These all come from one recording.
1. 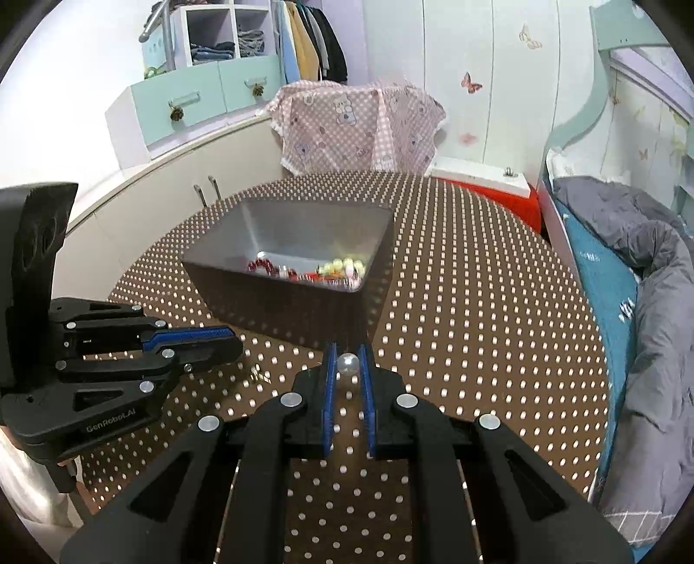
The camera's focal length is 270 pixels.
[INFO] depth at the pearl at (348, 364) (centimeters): 12.8
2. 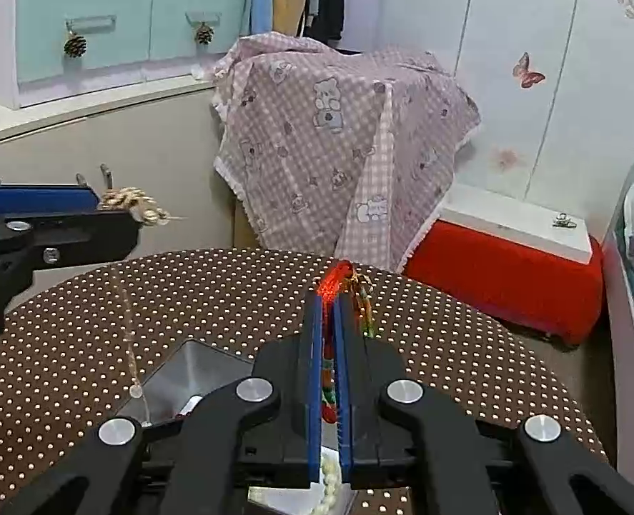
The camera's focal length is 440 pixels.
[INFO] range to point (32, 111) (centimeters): 71.1
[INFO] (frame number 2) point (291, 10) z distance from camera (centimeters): 121.9
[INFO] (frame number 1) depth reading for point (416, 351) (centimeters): 17.9
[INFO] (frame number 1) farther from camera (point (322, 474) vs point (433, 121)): point (433, 121)
